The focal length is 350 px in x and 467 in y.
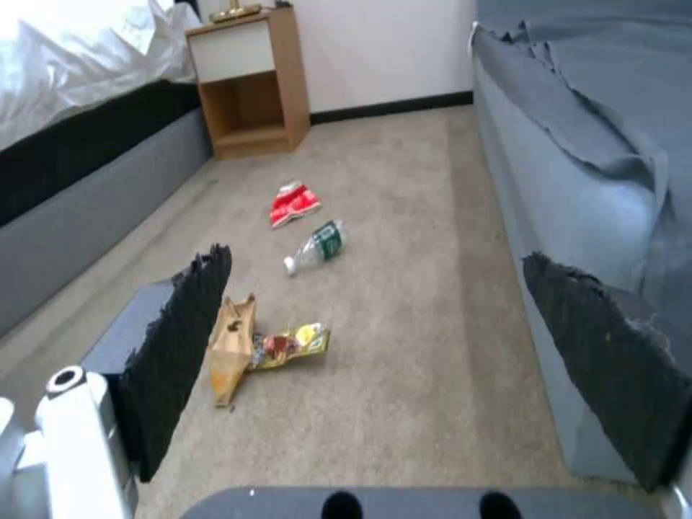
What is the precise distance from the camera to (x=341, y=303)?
0.793m

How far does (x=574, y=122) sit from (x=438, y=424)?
37.1cm

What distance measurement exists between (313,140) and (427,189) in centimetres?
74.4

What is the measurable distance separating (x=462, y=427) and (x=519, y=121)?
0.386m

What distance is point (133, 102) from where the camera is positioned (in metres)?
1.342

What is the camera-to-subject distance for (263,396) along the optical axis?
64.2 centimetres

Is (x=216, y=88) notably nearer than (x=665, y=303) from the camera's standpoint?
No

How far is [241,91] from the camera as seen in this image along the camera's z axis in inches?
73.47

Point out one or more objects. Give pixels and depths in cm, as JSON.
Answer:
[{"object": "brown paper bag", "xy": [228, 349], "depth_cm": 65.4}, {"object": "bottle", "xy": [316, 247], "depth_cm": 90.1}]

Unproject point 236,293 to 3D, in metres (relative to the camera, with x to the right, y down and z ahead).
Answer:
(-0.277, 0.063, 0.888)

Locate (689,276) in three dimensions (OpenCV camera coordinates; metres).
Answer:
(0.266, 0.009, 0.271)

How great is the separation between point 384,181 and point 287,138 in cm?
59.8

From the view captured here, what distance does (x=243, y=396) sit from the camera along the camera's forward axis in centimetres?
65.0

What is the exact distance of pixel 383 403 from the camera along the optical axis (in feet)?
1.944

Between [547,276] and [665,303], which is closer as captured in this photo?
[547,276]

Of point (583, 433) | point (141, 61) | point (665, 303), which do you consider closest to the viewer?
point (665, 303)

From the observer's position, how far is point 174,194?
1467 mm

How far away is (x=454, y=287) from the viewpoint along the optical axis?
77.1 cm
